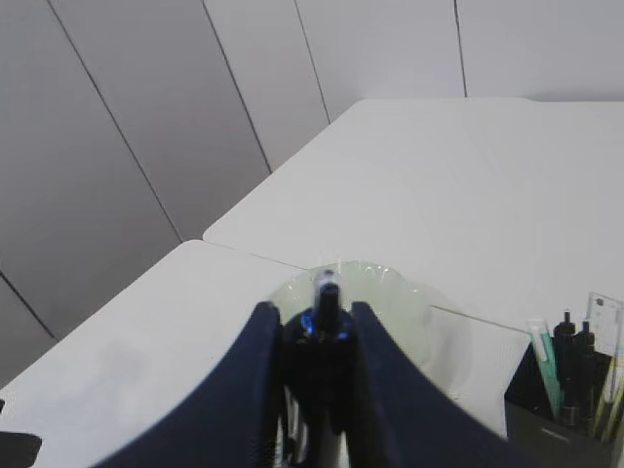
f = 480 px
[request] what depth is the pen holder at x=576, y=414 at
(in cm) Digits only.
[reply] 38.0
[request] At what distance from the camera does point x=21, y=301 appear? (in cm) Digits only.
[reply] 113.5
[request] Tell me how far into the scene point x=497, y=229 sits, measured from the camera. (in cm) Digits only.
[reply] 68.9
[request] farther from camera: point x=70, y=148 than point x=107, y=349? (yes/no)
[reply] Yes.
